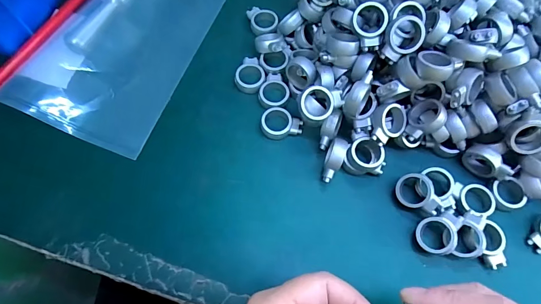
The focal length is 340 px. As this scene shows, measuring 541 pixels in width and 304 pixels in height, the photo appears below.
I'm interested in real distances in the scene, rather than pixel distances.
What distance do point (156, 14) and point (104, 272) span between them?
226mm

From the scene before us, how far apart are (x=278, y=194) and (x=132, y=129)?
131mm

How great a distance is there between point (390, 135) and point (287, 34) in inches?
5.04

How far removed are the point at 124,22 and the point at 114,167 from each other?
5.28 inches

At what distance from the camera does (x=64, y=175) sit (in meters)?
0.262

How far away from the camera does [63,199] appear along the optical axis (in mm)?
257

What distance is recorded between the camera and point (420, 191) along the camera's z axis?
25.7 centimetres

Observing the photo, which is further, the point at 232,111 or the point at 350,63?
the point at 232,111

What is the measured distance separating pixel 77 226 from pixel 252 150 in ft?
0.470

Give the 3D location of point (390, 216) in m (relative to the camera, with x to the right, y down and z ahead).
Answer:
(0.092, 0.049, 0.256)

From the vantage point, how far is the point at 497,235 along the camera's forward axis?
0.246 m

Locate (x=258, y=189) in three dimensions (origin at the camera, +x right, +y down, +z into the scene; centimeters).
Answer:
(-1.0, 2.9, 26.0)

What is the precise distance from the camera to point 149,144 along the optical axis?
0.274 metres

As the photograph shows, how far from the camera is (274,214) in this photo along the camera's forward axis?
25.3cm

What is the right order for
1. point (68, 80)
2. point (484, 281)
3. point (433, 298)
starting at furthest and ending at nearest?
point (68, 80) → point (484, 281) → point (433, 298)

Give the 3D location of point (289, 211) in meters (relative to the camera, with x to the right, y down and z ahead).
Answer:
(0.014, 0.045, 0.255)

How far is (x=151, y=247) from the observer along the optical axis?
0.809 feet

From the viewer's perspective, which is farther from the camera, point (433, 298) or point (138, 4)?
point (138, 4)

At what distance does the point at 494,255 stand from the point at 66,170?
32.5 centimetres

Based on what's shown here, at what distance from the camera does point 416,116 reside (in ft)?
0.851

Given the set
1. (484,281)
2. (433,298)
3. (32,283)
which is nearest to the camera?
(433,298)

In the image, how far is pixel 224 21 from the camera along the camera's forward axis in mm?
322

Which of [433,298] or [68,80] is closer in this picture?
[433,298]
